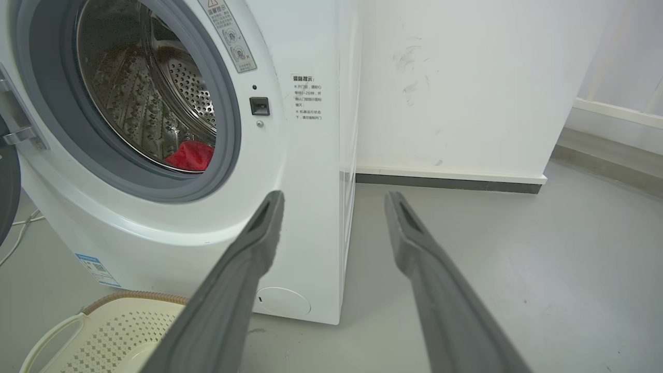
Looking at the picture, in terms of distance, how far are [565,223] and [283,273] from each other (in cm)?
92.7

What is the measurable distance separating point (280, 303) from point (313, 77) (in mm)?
448

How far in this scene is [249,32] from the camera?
271 mm

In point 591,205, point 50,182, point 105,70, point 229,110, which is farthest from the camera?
point 591,205

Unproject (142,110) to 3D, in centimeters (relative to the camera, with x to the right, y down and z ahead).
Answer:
(-49.9, -19.5, 66.1)

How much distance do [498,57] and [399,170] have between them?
475 millimetres

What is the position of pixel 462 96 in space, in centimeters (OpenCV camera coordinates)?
(42.9, -28.5, 82.0)

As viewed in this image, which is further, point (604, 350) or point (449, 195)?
point (449, 195)

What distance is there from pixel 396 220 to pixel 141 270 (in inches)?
25.55

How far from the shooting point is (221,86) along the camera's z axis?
30.9 centimetres

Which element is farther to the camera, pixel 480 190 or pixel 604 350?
pixel 480 190

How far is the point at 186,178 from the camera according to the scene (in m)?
0.482

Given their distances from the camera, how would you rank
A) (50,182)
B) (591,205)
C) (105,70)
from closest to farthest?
1. (50,182)
2. (105,70)
3. (591,205)

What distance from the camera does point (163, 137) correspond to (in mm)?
685

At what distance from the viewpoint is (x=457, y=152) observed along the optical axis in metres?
0.919

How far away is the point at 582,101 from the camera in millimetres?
1203

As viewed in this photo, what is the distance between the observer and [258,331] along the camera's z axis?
0.547m

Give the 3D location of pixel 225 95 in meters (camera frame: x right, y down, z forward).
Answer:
(-0.131, -0.110, 0.314)

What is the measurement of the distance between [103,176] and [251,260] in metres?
0.511

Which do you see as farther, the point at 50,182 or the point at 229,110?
the point at 50,182

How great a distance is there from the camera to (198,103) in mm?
726

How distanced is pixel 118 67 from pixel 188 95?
0.169 meters

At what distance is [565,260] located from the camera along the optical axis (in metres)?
0.683
